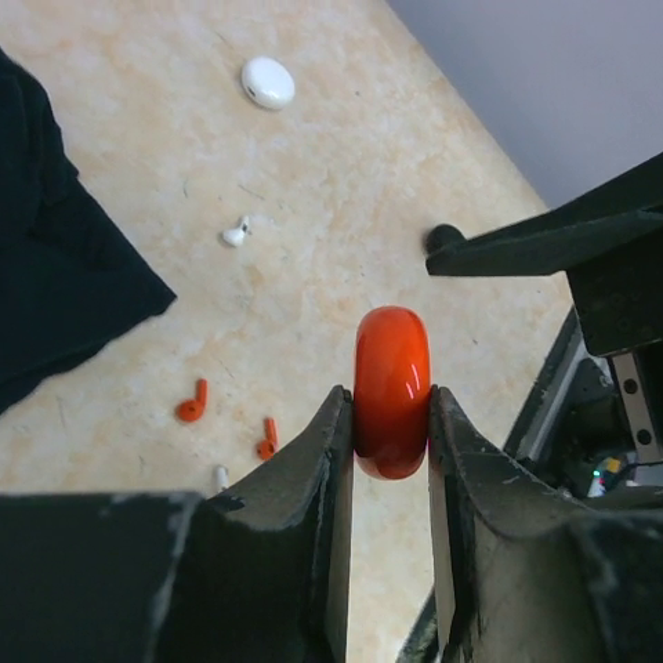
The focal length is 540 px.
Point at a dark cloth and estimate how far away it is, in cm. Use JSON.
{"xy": [25, 235], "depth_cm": 29.9}
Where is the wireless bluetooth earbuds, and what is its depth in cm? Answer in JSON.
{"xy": [195, 405], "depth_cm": 35.7}
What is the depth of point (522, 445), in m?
0.547
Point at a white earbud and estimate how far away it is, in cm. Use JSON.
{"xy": [234, 232], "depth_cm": 42.1}
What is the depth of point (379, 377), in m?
0.133
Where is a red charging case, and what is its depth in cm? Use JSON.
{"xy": [394, 370], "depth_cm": 13.4}
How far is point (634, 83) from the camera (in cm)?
64.5
